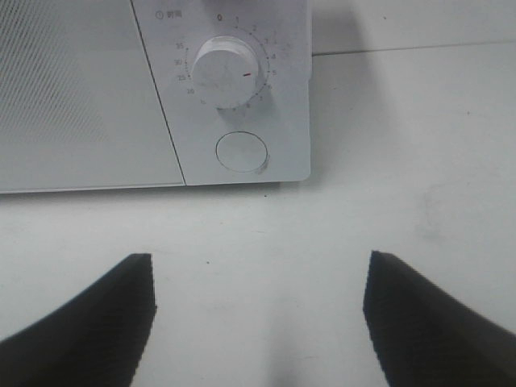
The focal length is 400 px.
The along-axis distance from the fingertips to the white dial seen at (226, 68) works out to 124 mm.
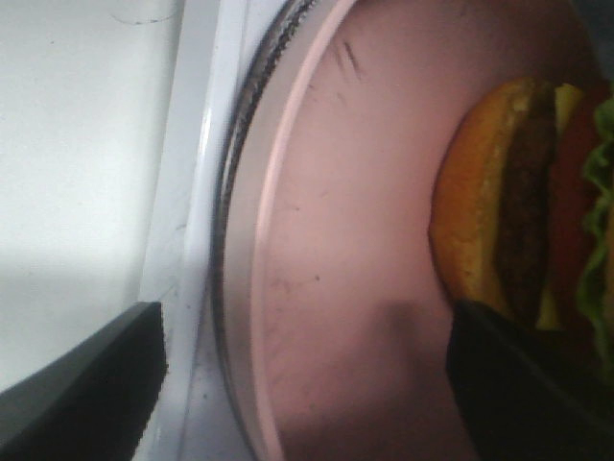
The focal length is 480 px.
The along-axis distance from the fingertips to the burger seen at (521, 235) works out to 37 mm.
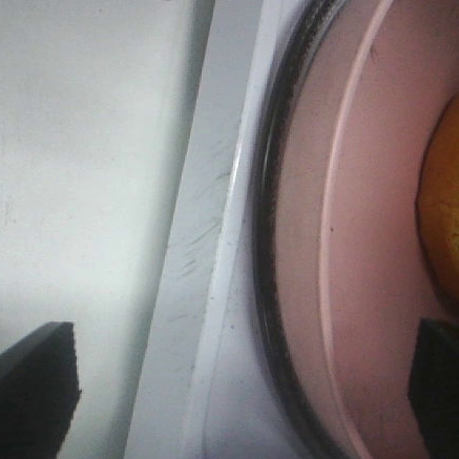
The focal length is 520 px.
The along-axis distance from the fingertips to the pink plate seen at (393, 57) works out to 101 mm.
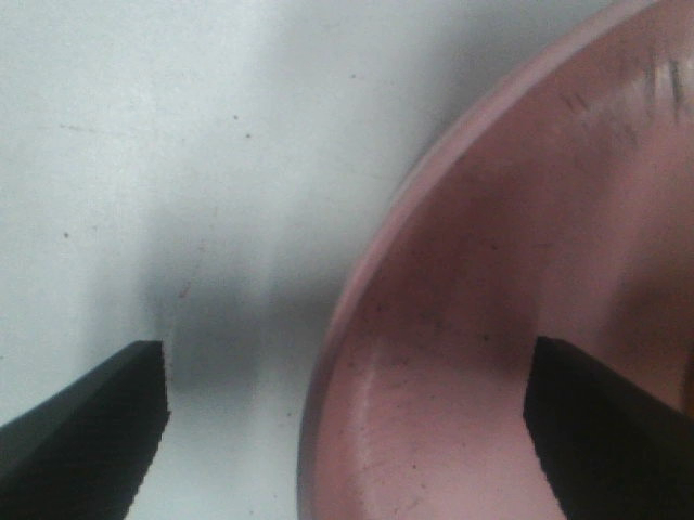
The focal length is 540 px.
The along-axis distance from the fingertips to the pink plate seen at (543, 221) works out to 16 mm.
